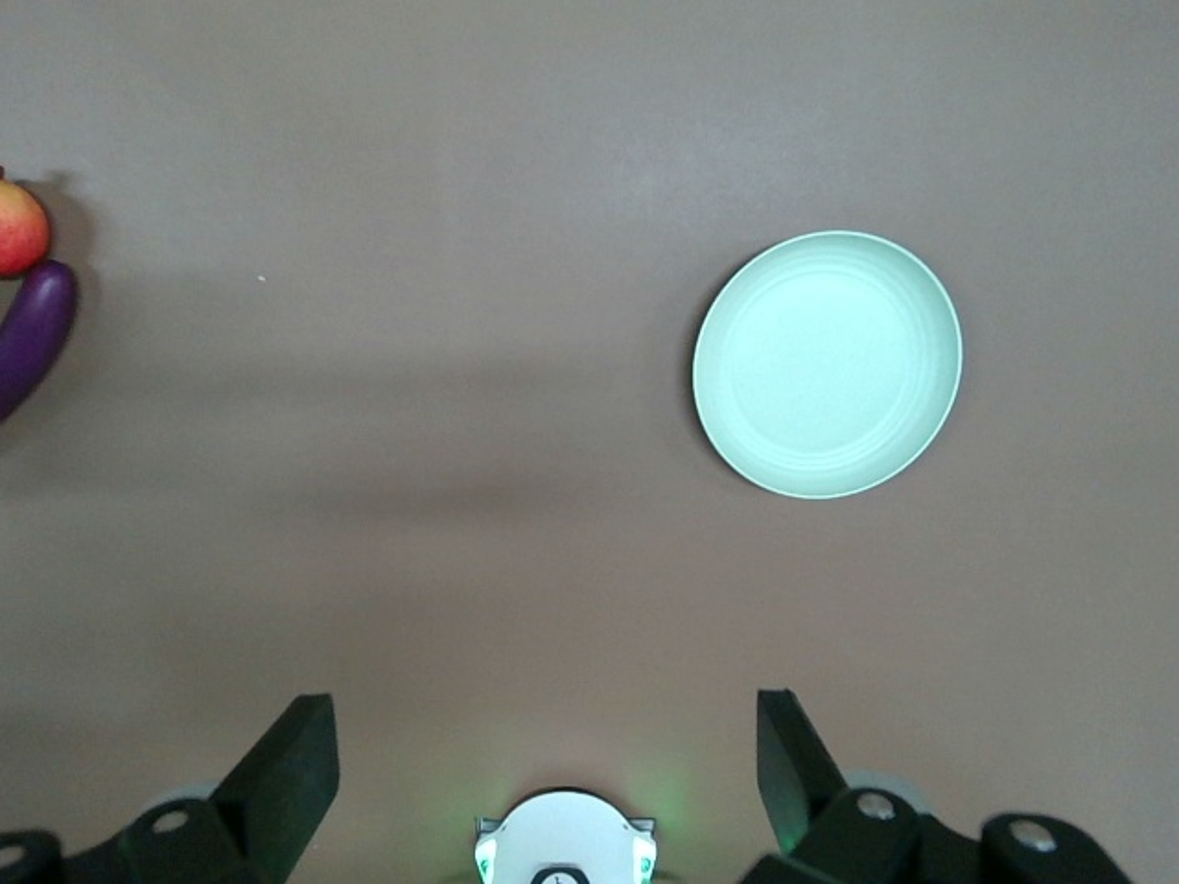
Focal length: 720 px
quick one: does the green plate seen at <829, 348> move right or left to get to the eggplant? left
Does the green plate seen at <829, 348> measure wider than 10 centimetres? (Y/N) Y
